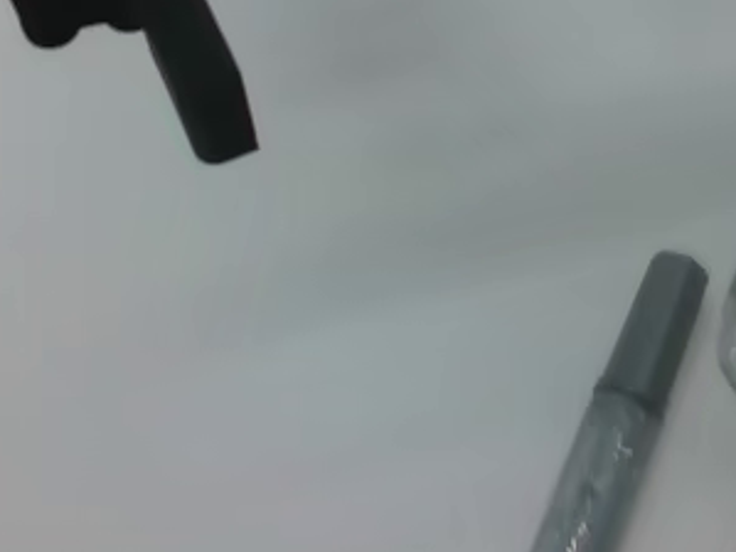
proximity winner pixel (57, 292) vs pixel (537, 476): pixel (537, 476)
3D distance between pixel (692, 284) and pixel (537, 476): 4.8 cm
camera range to pixel (589, 161): 32.6 cm
Distance (pixel (377, 410), pixel (589, 161)): 7.3 cm
pixel (377, 410) range from camera: 30.5 cm
pixel (692, 284) observed depth: 28.9 cm
distance camera to pixel (456, 491): 29.0 cm
measured depth of pixel (488, 188): 32.9 cm
